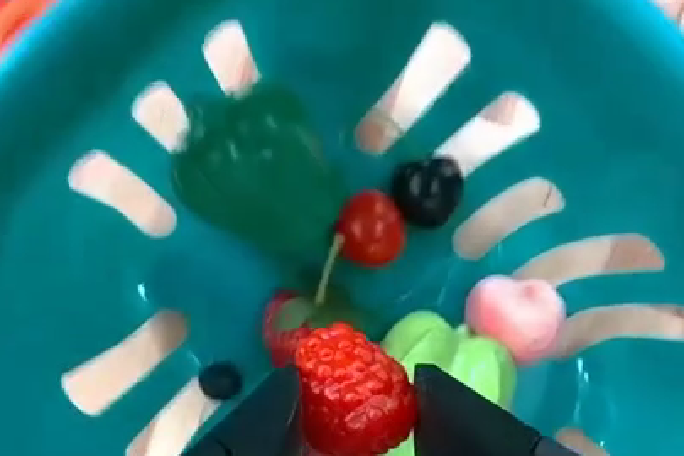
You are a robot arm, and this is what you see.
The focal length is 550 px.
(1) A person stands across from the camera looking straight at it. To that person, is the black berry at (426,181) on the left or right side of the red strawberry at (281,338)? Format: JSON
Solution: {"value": "left"}
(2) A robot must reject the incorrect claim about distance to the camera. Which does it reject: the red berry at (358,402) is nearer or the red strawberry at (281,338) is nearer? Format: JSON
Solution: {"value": "the red strawberry is nearer"}
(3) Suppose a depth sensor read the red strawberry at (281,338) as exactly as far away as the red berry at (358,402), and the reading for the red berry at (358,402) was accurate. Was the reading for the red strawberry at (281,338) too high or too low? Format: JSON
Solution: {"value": "too low"}
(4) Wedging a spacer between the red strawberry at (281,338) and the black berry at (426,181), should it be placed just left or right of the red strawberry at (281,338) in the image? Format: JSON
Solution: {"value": "right"}
